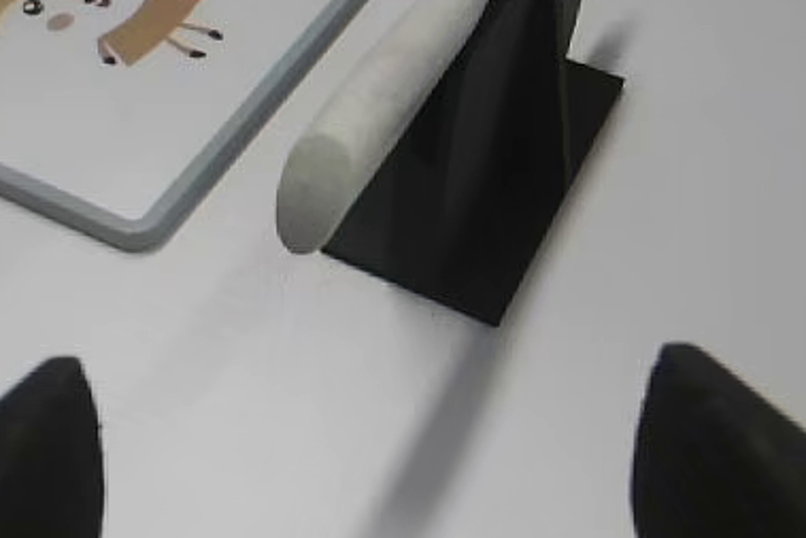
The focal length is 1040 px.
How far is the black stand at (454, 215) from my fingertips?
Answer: The Euclidean distance from the gripper fingertips to the black stand at (454, 215) is 25.9 centimeters.
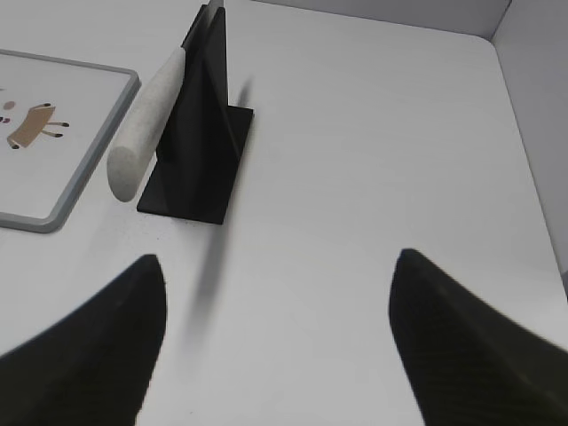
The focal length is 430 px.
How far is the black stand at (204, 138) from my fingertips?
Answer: The Euclidean distance from the gripper fingertips to the black stand at (204, 138) is 28.1 centimeters.
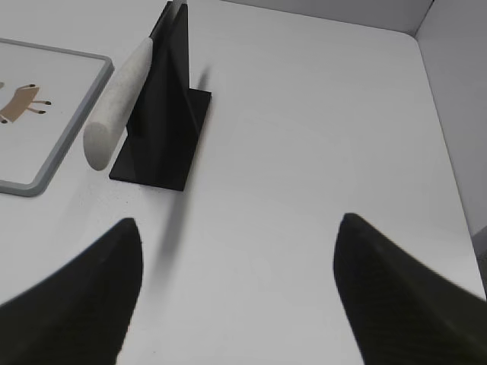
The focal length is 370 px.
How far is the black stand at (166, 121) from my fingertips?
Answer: The Euclidean distance from the gripper fingertips to the black stand at (166, 121) is 27.7 centimeters.
